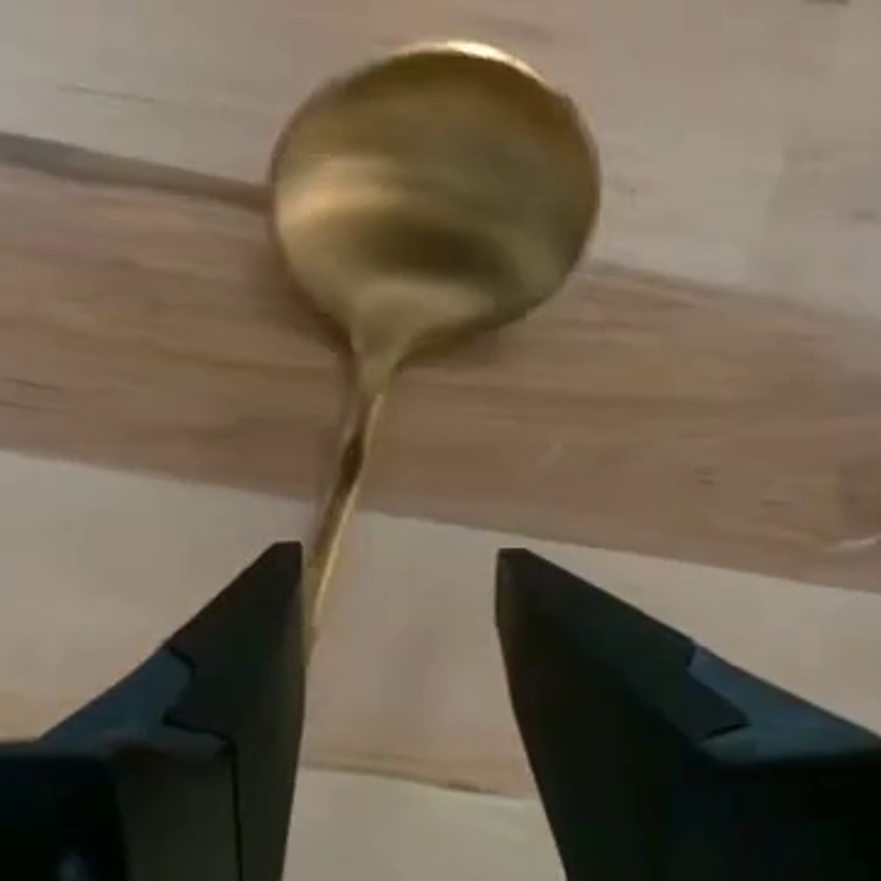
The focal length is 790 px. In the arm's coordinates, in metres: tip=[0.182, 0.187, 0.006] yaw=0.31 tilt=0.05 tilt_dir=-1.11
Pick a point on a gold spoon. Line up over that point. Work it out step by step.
Gold spoon: at (436, 182)
Going straight down, the gripper lands at: (411, 523)
Error right in the picture ≈ 0.001 m
Error up in the picture ≈ 0.051 m
Picture right, in the arm's axes = (cos(yaw), sin(yaw)) = (cos(0.31), sin(0.31)) = (0.952, 0.305)
Picture up, in the arm's axes = (-sin(yaw), cos(yaw)) = (-0.305, 0.952)
Move = error right × picture right + error up × picture up = 0.001 × (0.952, 0.305) + 0.051 × (-0.305, 0.952) = (-0.015, 0.049) m
Target = tip + move = (0.182, 0.187) + (-0.015, 0.049) = (0.167, 0.236) m
Length of the move = √((-0.015)² + 0.049²) = 0.051 m
Lined up to begin with (within 0.02 m)? 0.051 ≥ 0.02, so no
